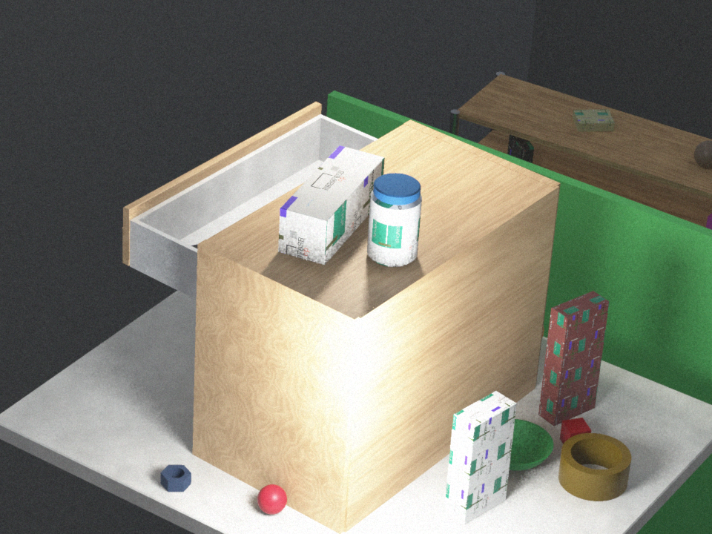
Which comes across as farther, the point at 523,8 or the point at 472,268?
the point at 523,8

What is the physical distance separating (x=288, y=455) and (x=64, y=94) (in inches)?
121.19

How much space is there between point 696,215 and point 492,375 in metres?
1.420

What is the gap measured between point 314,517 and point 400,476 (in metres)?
0.147

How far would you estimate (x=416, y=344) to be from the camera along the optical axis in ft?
10.784

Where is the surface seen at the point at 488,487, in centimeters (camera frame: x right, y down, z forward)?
(19.0, 31.7, 336.2)

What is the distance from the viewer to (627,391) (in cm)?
366.3

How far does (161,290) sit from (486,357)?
2.091 m

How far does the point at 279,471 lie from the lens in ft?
10.998

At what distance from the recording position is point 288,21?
667.9cm

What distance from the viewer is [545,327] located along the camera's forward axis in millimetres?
4005

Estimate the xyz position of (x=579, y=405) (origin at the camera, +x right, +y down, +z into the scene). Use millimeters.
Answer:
(343, 212, 3591)

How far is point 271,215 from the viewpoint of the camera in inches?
131.64

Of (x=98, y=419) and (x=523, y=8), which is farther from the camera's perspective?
(x=523, y=8)

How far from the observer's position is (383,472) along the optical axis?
3354 millimetres

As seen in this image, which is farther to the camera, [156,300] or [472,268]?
[156,300]

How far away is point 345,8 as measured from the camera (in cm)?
677.3
